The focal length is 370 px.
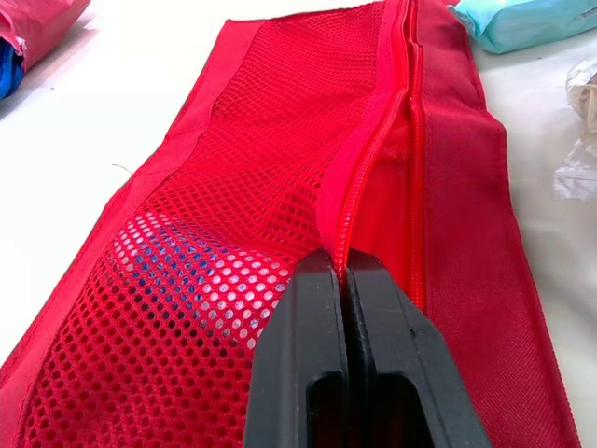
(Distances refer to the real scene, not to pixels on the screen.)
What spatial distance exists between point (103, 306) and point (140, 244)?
0.022 meters

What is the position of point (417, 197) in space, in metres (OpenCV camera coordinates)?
(0.043, -0.011, 0.136)

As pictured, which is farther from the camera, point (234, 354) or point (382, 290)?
point (234, 354)

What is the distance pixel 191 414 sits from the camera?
8.9cm

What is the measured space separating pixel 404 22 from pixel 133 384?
0.215 m

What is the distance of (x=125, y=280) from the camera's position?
0.370ft

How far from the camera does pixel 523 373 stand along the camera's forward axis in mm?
99

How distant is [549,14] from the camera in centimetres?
19.4

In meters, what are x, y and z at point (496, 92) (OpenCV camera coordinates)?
(0.098, -0.067, 0.182)

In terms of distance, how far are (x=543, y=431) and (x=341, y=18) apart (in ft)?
0.791

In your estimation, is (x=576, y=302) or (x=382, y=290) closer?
(x=382, y=290)

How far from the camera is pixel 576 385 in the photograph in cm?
9.6

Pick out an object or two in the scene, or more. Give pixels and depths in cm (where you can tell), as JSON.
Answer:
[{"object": "teal packet", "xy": [523, 24], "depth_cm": 19.6}, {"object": "crinkled clear wrapper", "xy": [582, 174]}]

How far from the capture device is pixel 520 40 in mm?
200

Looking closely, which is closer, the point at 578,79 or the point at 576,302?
the point at 576,302

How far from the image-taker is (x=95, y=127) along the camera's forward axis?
24.1 cm

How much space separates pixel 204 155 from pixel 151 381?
0.106 meters

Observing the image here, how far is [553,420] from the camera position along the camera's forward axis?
0.093 meters
